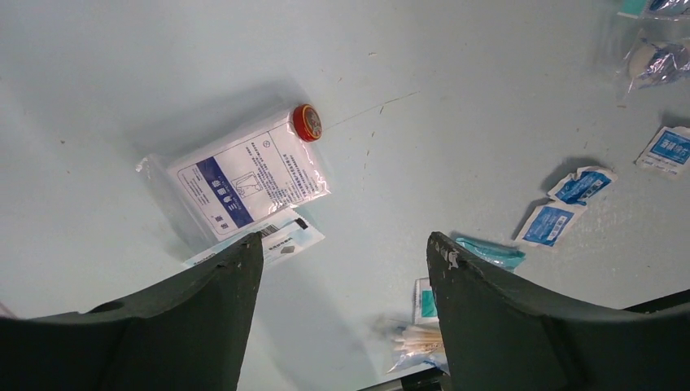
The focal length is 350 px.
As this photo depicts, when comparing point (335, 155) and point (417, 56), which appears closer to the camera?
point (417, 56)

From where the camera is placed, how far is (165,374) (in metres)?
0.070

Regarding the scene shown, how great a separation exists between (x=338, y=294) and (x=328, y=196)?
10.6 cm

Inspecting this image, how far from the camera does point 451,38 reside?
0.240 m

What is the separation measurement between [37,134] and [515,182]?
36.8 cm

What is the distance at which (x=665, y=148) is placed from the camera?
295 mm

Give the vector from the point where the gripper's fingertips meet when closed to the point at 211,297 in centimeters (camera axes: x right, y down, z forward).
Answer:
(-3.5, 0.8, -5.6)

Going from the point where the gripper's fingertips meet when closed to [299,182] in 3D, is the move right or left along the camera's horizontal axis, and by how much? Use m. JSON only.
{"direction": "left", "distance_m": 0.034}

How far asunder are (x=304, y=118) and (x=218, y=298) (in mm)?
161

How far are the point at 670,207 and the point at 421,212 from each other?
242 mm

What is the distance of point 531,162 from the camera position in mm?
291

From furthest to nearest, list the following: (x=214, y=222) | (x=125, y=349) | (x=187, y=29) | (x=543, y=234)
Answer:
1. (x=543, y=234)
2. (x=214, y=222)
3. (x=187, y=29)
4. (x=125, y=349)

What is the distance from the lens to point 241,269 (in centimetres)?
11.8

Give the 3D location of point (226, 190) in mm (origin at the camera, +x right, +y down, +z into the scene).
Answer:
(-86, -4, 249)

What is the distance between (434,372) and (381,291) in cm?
15.1

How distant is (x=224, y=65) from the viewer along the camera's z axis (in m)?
0.235

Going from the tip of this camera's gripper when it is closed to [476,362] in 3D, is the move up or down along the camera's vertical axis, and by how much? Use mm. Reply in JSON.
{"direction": "down", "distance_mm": 26}

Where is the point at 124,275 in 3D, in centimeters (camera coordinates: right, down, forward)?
(-19.6, 7.0, 30.5)

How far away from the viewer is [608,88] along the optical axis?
10.50 inches

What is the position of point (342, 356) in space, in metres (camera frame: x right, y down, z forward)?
(-0.006, 0.174, 0.378)

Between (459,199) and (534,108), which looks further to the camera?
(459,199)

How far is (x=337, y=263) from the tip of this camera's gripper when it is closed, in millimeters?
176

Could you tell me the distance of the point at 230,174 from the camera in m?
0.244

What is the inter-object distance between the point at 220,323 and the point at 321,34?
196mm

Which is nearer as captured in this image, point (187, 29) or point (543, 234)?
point (187, 29)

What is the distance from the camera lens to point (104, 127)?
9.69 inches

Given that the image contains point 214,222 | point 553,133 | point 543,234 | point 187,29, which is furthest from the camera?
point 543,234
